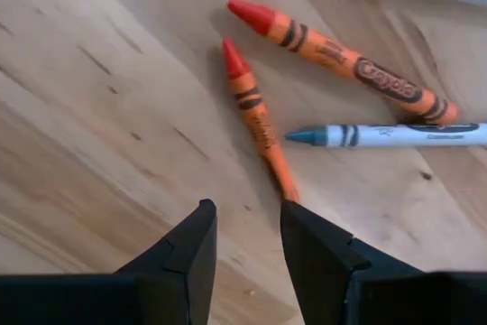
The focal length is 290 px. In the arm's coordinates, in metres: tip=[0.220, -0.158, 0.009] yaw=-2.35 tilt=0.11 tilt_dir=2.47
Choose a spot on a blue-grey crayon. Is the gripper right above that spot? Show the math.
Blue-grey crayon: pixel (485, 134)
Where the gripper would land: (249, 183)
Error right in the picture ≈ 0.093 m
Error up in the picture ≈ 0.024 m
Picture right, in the arm's axes = (cos(yaw), sin(yaw)) = (cos(-2.35), sin(-2.35)) = (-0.703, -0.711)
Picture up, in the arm's axes = (-sin(yaw), cos(yaw)) = (0.711, -0.703)
Move = error right * picture right + error up * picture up = 0.093 * (-0.703, -0.711) + 0.024 * (0.711, -0.703) = (-0.048, -0.083) m
Goal = tip + move = (0.220, -0.158) + (-0.048, -0.083) = (0.172, -0.241) m
Distance to move = sqrt((-0.048)^2 + (-0.083)^2) = 0.096 m
Lined up (within 0.02 m)? 0.096 >= 0.02, so no
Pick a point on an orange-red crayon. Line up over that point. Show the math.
Orange-red crayon: pixel (271, 23)
Where the gripper would land: (249, 183)
Error right in the picture ≈ 0.005 m
Error up in the picture ≈ 0.064 m
Picture right, in the arm's axes = (cos(yaw), sin(yaw)) = (cos(-2.35), sin(-2.35)) = (-0.703, -0.711)
Picture up, in the arm's axes = (-sin(yaw), cos(yaw)) = (0.711, -0.703)
Move = error right * picture right + error up * picture up = 0.005 * (-0.703, -0.711) + 0.064 * (0.711, -0.703) = (0.042, -0.049) m
Goal = tip + move = (0.220, -0.158) + (0.042, -0.049) = (0.262, -0.207) m
Distance to move = sqrt(0.042^2 + (-0.049)^2) = 0.065 m
Lined up already (within 0.02 m)? 0.065 >= 0.02, so no
